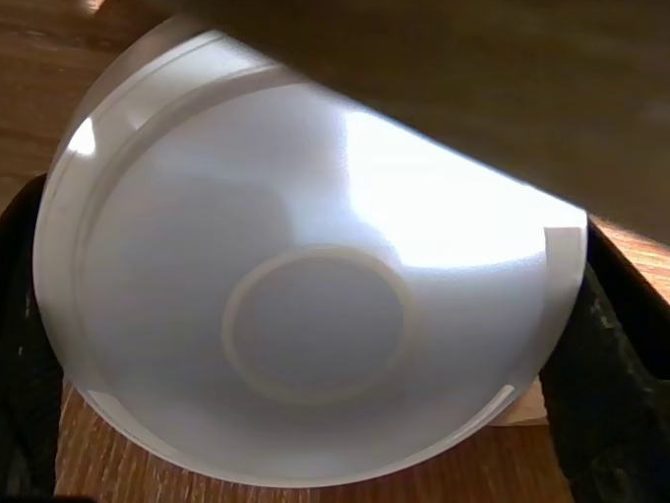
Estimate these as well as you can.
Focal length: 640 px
Q1. Guess how far the surface at (2, 192) is from the lens. Roughly is fine. Don't use digits.
A1. One hundred fifty-two millimetres.

Q2. Is the camera more than 60 millimetres away from the surface at (92, 52)? Reply YES or NO.
A2. YES.

Q3. What is the distance between the camera and the surface at (114, 27)? Roughly is fine. Don't use digits.
A3. One hundred twenty-five millimetres.

Q4. I need to know: is the surface at (20, 76) over 60 millimetres from the camera? Reply YES or NO.
A4. YES.

Q5. If I drew a straight line from the surface at (92, 52) to the surface at (20, 76), how long would it be? Roughly is fine. Don't use digits.
A5. Nineteen millimetres.

